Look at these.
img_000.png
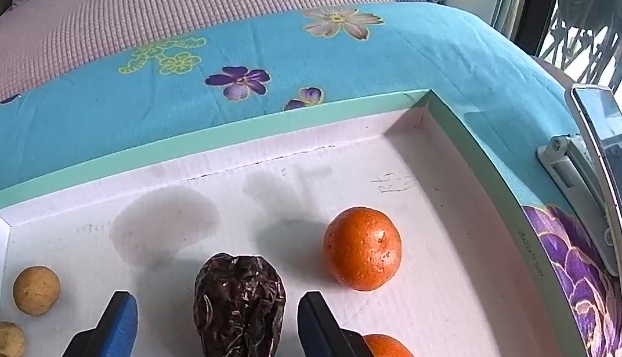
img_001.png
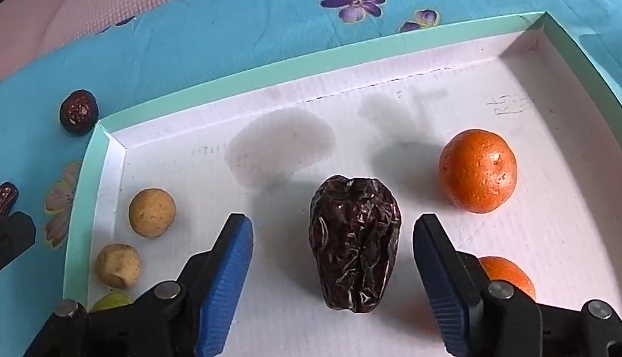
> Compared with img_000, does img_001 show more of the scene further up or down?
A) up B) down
B
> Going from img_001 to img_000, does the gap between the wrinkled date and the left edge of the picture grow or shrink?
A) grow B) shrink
B
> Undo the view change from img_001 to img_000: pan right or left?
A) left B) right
A
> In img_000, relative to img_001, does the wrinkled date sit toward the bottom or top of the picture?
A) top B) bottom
B
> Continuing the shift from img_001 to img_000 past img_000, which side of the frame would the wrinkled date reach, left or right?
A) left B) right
A
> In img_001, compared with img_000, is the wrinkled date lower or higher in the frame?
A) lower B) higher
B
